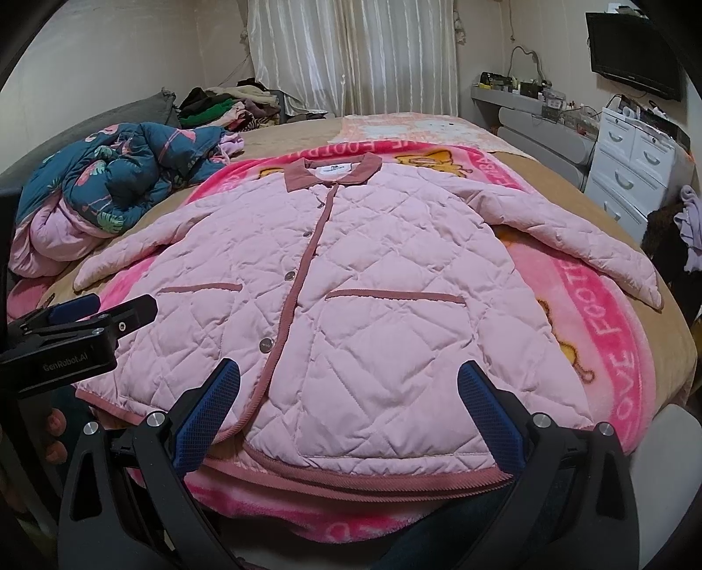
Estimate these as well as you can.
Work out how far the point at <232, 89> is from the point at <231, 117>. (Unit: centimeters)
50.5 centimeters
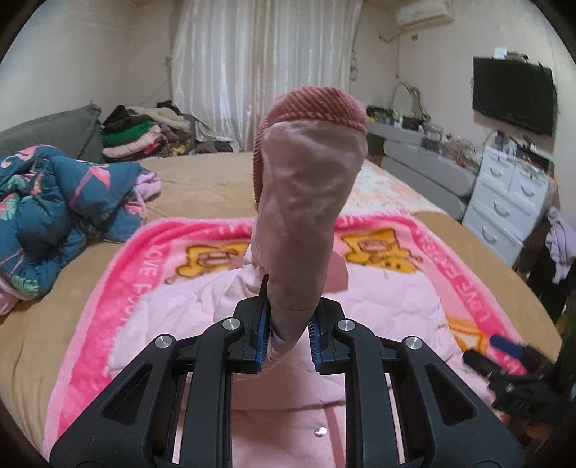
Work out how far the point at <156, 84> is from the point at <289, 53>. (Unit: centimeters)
157.8 centimeters
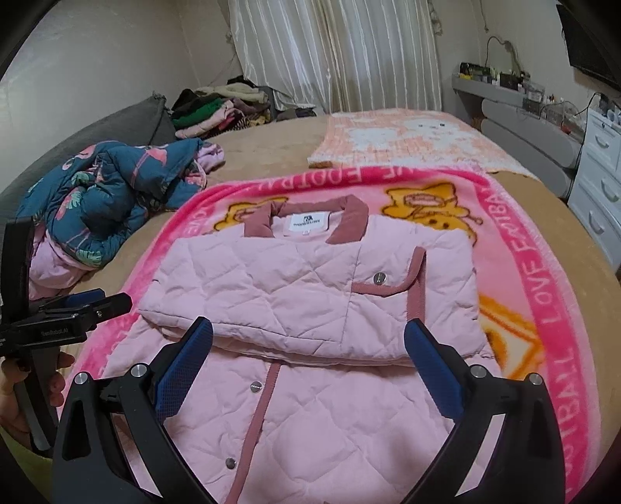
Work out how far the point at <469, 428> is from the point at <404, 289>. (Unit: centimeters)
20.1 centimeters
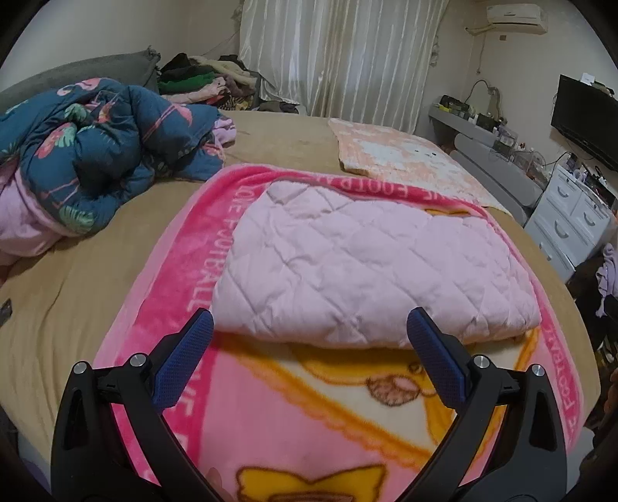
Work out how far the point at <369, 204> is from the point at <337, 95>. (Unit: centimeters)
236.9 centimeters
